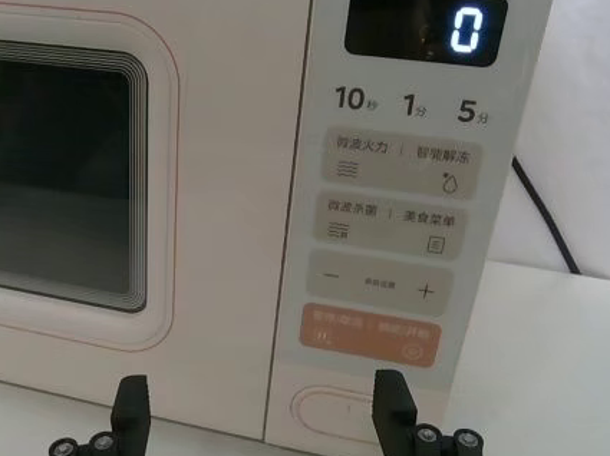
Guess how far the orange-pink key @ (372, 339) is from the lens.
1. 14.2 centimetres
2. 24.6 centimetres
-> 2. 24.6 centimetres
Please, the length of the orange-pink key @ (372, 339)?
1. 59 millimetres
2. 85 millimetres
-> 1. 59 millimetres
